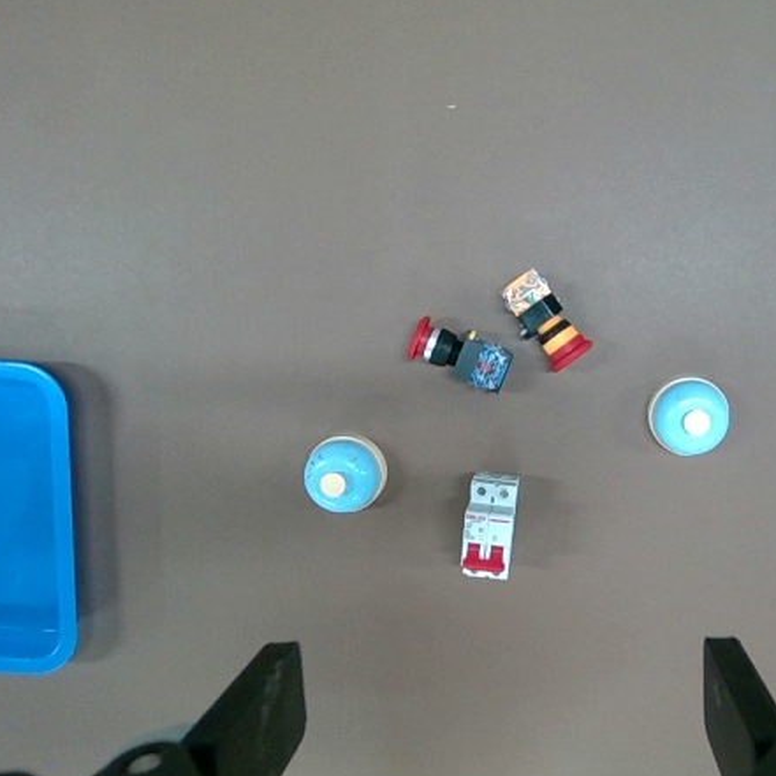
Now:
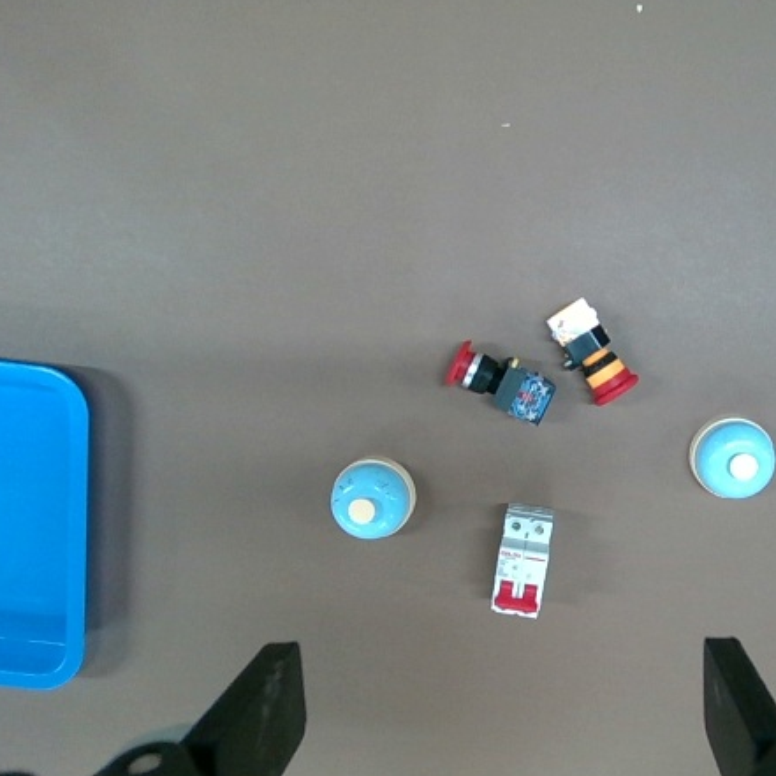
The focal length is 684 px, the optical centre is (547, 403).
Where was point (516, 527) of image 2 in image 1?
[481, 492]
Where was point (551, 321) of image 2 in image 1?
[505, 292]
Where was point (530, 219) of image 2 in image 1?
[480, 195]
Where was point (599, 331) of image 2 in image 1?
[551, 300]
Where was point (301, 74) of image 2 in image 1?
[253, 68]
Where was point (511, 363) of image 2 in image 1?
[469, 335]
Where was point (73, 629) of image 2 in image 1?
[65, 615]
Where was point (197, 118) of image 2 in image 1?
[156, 116]
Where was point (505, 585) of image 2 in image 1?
[473, 547]
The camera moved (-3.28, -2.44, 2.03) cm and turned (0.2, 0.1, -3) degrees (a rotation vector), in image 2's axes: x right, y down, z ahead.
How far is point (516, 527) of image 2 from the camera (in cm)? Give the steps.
In image 1: (481, 492)
Lens distortion: small
Corrected for the turn = (481, 492) rotated by (-0.2, -0.1, 3) degrees = (475, 491)
Parallax in x = 475 - 516 = -41 px
Pixels from centre = 475 - 547 = -72 px
Depth = (focal length × move right - pixels from centre × move ahead) / parallax = (684 × (-3.28) - (-72) × 2.03) / (-41) = (-2243.52 - (-146.16)) / (-41) = -2097.36 / (-41) = 51.2 cm
